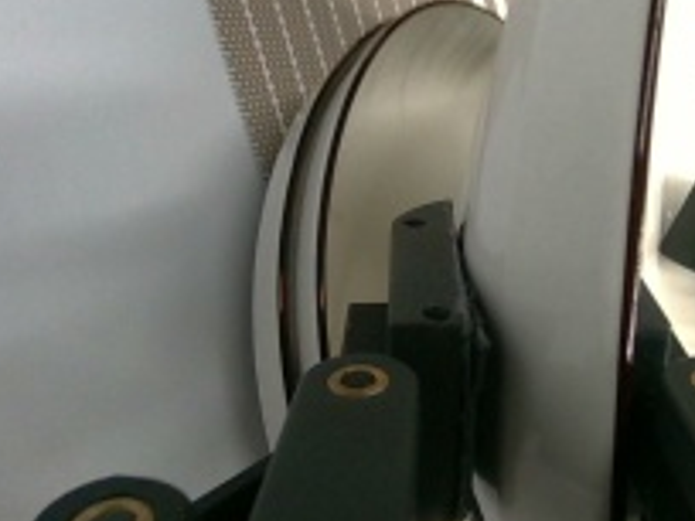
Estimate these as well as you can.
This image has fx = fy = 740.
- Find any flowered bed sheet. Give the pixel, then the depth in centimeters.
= no flowered bed sheet in view
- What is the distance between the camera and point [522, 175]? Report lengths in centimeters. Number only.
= 8.1
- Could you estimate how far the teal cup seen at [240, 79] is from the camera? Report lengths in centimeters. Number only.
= not found
